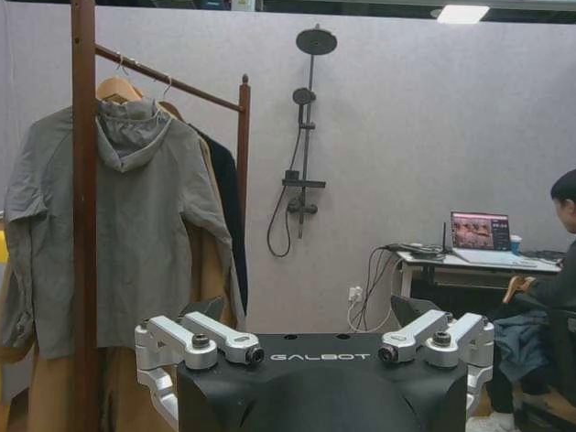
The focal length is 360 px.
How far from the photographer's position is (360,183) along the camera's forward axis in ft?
7.759

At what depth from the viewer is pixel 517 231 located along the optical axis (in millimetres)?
2326

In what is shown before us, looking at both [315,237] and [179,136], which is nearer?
[179,136]

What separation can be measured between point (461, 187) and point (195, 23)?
202.6 cm

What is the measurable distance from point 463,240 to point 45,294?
205.7 cm

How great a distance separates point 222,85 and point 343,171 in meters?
0.972

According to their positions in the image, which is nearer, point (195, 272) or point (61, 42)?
point (195, 272)

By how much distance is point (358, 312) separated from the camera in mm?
2420

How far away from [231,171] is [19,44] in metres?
1.973

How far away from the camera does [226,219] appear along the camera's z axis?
118.2cm

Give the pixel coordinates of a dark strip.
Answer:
(228, 205)

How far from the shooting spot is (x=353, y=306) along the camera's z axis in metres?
2.420

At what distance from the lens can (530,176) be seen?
229.3 centimetres

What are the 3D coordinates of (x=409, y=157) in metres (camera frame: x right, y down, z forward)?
(0.787, -0.377, 2.333)

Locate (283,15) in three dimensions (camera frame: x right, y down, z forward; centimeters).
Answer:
(-2.8, -122.6, 220.2)

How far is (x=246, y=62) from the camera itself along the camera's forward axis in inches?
92.50

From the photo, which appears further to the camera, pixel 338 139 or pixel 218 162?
pixel 338 139

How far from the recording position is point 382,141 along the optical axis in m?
2.335
